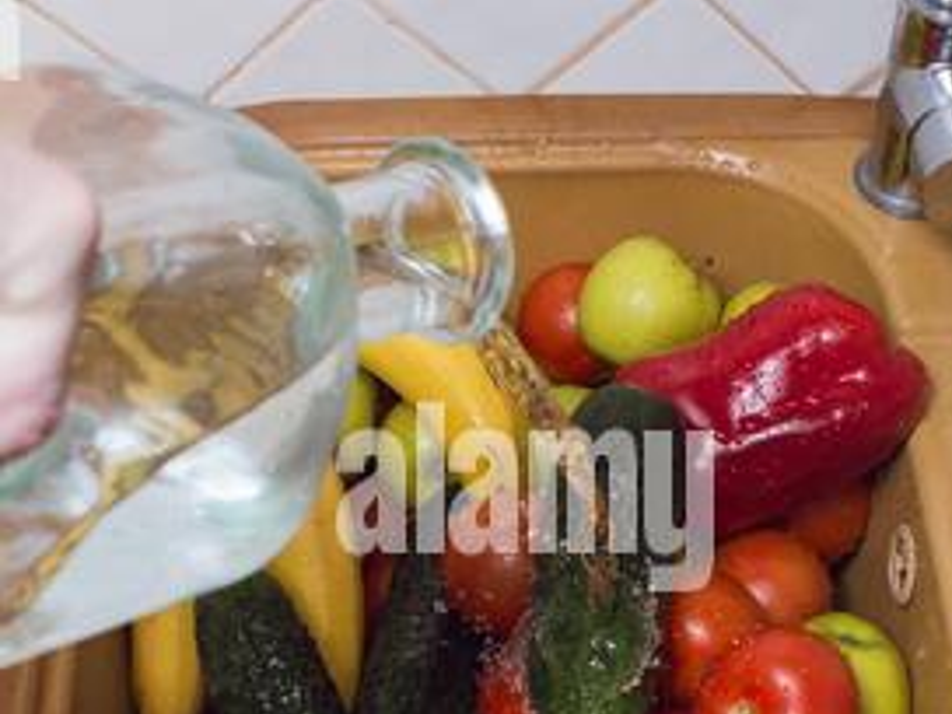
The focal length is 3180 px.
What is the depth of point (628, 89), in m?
1.41
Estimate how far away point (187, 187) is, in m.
0.93
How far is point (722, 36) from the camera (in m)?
1.38
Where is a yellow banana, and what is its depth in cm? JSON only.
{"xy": [327, 589], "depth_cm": 128.7}
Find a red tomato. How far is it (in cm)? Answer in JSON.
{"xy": [778, 705], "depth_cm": 123.1}
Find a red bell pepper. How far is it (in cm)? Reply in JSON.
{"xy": [792, 400], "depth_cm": 130.0}
